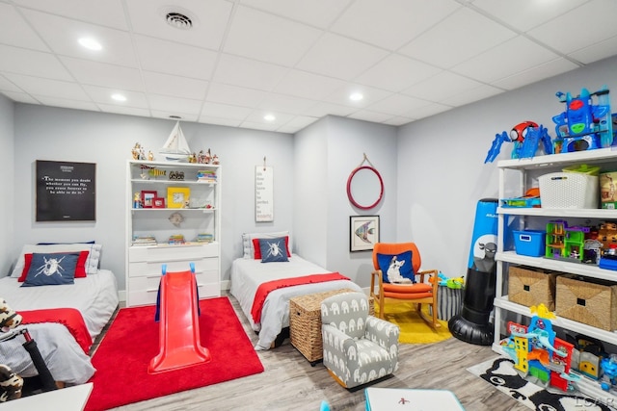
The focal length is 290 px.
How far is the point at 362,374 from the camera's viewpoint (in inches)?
89.8

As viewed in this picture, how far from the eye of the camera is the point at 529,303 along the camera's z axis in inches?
109

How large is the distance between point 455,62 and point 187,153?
3.57 m

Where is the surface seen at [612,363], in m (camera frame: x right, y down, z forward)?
(2.36, 1.23, 2.26)

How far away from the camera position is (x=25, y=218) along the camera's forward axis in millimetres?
3855

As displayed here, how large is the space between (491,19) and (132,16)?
246cm

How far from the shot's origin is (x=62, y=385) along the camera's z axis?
2.38 meters

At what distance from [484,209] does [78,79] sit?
4.57 metres

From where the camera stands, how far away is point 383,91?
3344mm

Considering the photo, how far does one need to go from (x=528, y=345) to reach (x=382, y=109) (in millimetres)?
3044

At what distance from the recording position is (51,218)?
394cm

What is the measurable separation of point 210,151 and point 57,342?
10.5 feet

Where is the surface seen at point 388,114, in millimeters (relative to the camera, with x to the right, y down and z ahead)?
(1144, -1318, 4188)

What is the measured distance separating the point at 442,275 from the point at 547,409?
73.1 inches

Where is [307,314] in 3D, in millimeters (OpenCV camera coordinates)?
(-13, 1017, 2717)

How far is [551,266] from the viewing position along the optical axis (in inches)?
100

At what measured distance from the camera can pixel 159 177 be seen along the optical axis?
4461mm

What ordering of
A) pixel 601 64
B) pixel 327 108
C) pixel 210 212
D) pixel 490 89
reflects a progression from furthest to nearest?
1. pixel 210 212
2. pixel 327 108
3. pixel 490 89
4. pixel 601 64

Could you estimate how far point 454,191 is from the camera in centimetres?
394

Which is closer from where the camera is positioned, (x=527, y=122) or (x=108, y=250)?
(x=527, y=122)

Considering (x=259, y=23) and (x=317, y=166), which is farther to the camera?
(x=317, y=166)

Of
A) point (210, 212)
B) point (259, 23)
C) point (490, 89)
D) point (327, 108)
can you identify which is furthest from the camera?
point (210, 212)

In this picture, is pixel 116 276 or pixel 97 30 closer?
pixel 97 30
